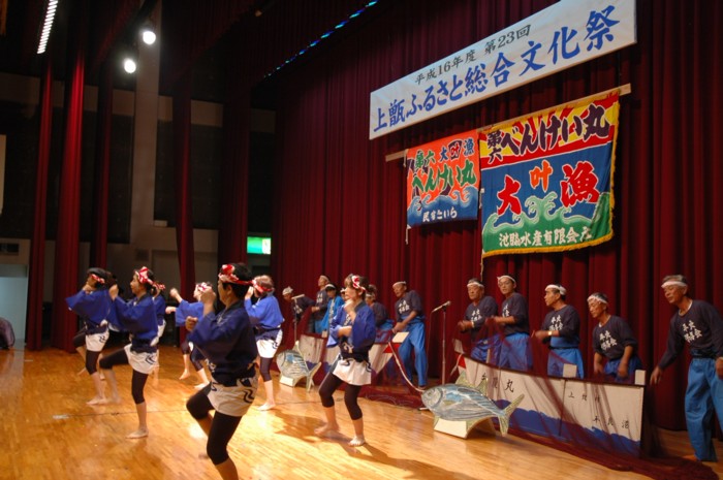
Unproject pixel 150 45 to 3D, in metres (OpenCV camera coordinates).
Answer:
(-4.92, -4.52, 15.47)

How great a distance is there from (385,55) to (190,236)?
19.1 ft

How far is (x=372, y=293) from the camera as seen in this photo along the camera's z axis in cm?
950

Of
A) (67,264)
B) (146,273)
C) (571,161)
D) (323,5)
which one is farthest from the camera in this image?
(67,264)

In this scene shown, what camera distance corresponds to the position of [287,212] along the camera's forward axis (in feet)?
47.9

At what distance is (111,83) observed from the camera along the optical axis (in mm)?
14000

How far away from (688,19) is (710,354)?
135 inches

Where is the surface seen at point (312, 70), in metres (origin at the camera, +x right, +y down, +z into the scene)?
(-1.03, -3.57, 14.00)

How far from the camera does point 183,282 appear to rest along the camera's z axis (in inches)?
553

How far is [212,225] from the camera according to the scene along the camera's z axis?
16109 mm

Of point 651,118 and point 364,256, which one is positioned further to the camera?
point 364,256

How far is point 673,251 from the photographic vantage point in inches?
257

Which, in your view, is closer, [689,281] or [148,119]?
[689,281]

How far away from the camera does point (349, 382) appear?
573 cm

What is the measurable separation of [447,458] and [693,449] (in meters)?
2.12

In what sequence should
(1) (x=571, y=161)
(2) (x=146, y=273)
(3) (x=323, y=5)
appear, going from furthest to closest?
(3) (x=323, y=5) → (1) (x=571, y=161) → (2) (x=146, y=273)

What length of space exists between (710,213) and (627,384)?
2023 millimetres

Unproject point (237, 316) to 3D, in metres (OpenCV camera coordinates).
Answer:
(-0.76, 0.46, 4.03)

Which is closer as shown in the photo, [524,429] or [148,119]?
[524,429]

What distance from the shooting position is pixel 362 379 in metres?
5.80

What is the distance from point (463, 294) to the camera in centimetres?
931

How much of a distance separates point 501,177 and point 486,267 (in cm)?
123

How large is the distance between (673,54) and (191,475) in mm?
5953
